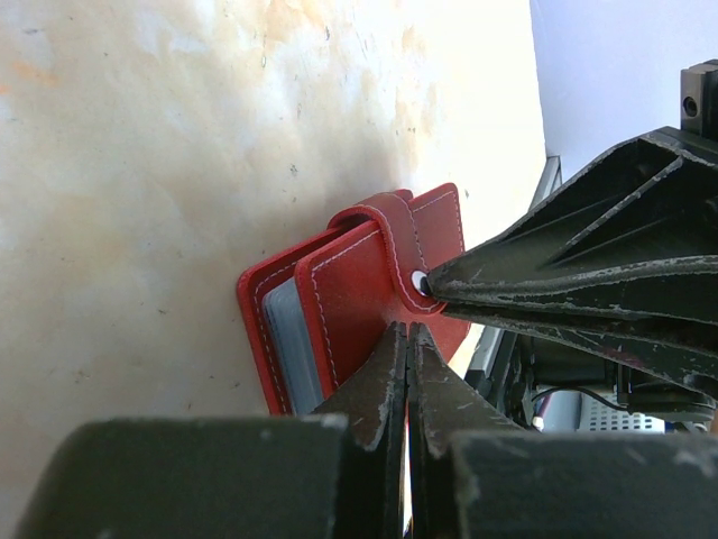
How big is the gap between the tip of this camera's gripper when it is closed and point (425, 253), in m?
0.033

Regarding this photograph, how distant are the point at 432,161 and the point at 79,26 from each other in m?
0.165

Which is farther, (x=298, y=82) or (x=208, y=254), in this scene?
(x=298, y=82)

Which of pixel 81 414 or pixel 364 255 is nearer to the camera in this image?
pixel 81 414

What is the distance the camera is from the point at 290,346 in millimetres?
126

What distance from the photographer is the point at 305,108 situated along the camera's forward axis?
14.8 cm

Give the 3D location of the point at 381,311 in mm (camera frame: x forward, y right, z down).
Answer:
(139, 7, 12)

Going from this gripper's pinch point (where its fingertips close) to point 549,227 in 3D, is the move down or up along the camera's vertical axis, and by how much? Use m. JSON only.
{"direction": "up", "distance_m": 0.033}

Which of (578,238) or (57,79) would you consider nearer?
(57,79)

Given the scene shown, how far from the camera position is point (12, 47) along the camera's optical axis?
0.269 ft

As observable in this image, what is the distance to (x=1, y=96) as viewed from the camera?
0.081 meters

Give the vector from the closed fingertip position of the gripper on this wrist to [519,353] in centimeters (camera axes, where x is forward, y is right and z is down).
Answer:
(19.4, 10.2, 4.1)

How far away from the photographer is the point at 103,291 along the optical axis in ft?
0.309

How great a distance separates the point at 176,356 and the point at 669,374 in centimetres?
11.9

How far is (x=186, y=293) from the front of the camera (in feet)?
0.360

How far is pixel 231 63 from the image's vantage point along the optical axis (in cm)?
12.2

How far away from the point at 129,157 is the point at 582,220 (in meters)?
0.122

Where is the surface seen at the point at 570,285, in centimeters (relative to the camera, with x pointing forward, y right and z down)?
(12.0, 5.5, 0.4)

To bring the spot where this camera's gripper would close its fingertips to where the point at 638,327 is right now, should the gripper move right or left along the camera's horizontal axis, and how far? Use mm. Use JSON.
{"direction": "right", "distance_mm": 56}

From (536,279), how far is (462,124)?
0.551ft

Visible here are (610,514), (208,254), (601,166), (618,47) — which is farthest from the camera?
(618,47)

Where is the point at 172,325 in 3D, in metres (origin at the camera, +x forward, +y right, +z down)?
(0.107, -0.039, 0.012)

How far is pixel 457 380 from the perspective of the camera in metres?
0.096

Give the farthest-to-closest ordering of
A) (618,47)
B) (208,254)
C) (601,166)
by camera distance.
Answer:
(618,47) → (601,166) → (208,254)

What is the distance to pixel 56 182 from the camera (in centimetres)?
8.7

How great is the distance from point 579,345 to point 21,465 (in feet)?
0.409

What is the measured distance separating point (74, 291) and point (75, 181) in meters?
0.019
